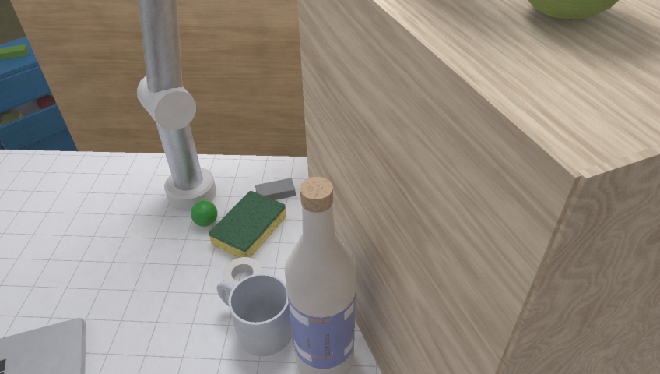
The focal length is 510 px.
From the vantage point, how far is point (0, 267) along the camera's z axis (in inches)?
31.04

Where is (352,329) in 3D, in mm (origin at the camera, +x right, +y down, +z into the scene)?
(26, 165, 595)

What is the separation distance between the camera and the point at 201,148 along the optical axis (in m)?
1.425

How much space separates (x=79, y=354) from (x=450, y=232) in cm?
53.8

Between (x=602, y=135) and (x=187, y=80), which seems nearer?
(x=602, y=135)

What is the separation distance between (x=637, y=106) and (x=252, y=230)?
1.977ft

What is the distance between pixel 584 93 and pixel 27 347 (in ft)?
2.342

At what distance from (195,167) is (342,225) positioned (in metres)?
0.322

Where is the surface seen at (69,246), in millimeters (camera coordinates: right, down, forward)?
(-415, 95, 817)

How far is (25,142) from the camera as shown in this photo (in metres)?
1.711

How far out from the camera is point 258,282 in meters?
0.684

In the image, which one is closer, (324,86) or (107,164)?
(324,86)

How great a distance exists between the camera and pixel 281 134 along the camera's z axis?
54.14 inches

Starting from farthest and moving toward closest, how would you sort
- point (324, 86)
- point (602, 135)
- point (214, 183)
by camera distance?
point (214, 183) → point (324, 86) → point (602, 135)

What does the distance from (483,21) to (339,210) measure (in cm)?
32.4

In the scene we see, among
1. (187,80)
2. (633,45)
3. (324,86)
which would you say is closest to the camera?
(633,45)

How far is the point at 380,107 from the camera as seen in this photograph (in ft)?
1.406

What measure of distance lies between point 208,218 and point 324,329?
1.114 feet

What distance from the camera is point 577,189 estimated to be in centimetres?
24.3

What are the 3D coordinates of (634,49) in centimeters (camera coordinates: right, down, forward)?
(19.3, -8.7, 32.5)

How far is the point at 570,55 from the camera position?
0.320 meters

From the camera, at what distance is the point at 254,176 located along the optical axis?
933mm
